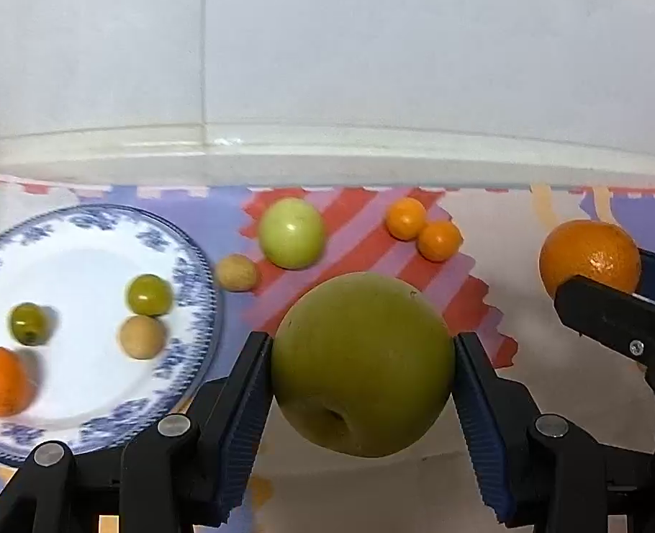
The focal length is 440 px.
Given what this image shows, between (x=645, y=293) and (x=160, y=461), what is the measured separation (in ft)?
0.601

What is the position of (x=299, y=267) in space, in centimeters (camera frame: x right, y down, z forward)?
(-2.0, 0.1, 31.0)

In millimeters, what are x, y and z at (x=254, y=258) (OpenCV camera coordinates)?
(-54, -6, 322)

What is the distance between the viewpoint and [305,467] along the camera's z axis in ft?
0.708

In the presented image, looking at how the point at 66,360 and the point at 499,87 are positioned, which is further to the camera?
the point at 499,87

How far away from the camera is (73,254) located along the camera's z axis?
29.7 centimetres

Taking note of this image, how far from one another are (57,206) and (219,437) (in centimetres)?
32.3

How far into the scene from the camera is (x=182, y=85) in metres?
0.310

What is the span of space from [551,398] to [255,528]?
7.74 inches

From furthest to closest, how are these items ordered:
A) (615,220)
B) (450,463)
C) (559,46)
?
1. (615,220)
2. (559,46)
3. (450,463)

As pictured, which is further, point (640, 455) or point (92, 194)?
point (92, 194)

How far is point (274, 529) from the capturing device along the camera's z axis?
7.45 inches

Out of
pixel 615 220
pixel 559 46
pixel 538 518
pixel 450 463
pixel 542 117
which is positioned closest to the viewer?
pixel 538 518

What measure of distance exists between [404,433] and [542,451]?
0.127ft

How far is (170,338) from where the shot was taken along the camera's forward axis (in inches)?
10.02

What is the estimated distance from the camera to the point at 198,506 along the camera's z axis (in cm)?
6.9

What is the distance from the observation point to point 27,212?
1.001ft

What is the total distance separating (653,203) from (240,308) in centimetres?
48.4

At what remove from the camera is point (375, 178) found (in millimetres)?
379

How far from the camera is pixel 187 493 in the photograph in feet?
0.228

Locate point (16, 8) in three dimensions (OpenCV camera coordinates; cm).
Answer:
(-24.5, -18.7, 23.2)

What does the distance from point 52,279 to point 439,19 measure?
35.1 centimetres
